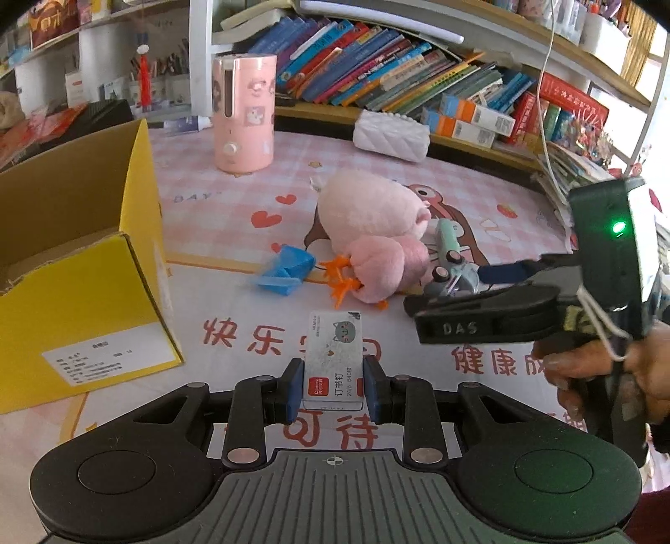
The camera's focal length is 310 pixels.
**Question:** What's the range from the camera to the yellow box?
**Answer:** It's about 0.113m away.

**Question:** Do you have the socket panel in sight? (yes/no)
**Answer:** No.

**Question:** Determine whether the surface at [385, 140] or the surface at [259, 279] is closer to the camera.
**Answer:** The surface at [259, 279] is in front.

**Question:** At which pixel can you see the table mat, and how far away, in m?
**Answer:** [482, 201], 0.435m

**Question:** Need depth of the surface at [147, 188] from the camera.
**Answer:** The surface at [147, 188] sits about 0.212m away.

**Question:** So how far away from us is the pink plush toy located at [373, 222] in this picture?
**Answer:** Close to 0.258m.

